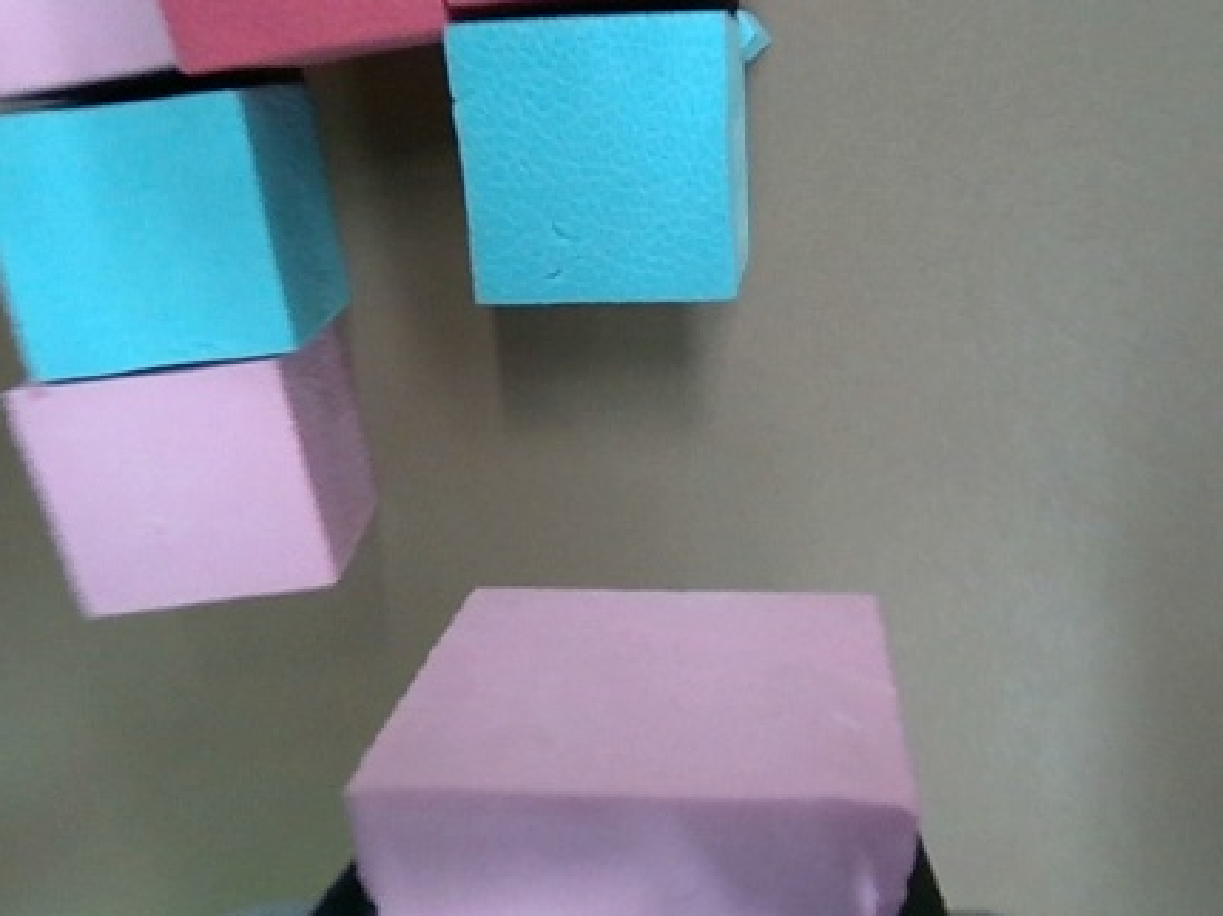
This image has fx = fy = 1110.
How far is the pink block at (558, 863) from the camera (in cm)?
12.3
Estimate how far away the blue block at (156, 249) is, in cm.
23.6
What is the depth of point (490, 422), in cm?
31.7
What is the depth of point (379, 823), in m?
0.120
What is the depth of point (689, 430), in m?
0.313
